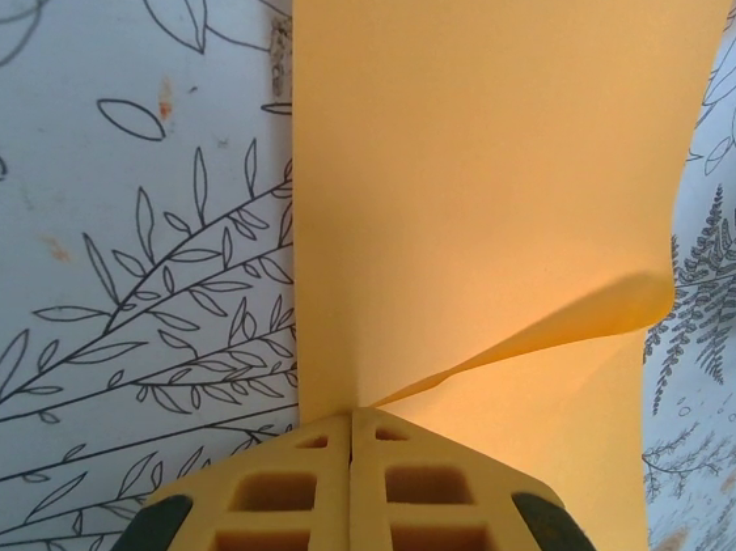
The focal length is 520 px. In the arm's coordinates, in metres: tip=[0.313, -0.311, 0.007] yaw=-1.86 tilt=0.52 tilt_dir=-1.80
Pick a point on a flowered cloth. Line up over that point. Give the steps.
Flowered cloth: pixel (96, 258)
Going straight down, the gripper lands at: (348, 435)
Error right in the image ≈ -0.034 m
Error up in the image ≈ 0.045 m
Image right, in the arm's axes = (cos(yaw), sin(yaw)) = (cos(-1.86), sin(-1.86)) = (-0.285, -0.958)
Image up, in the arm's axes = (-sin(yaw), cos(yaw)) = (0.958, -0.285)
Move = error right * image right + error up * image up = -0.034 * (-0.285, -0.958) + 0.045 * (0.958, -0.285) = (0.053, 0.020) m
Goal = tip + move = (0.313, -0.311) + (0.053, 0.020) = (0.366, -0.291) m
Length of the move = sqrt(0.053^2 + 0.020^2) = 0.057 m
Lined up to begin with (within 0.02 m)? 0.057 >= 0.02, so no
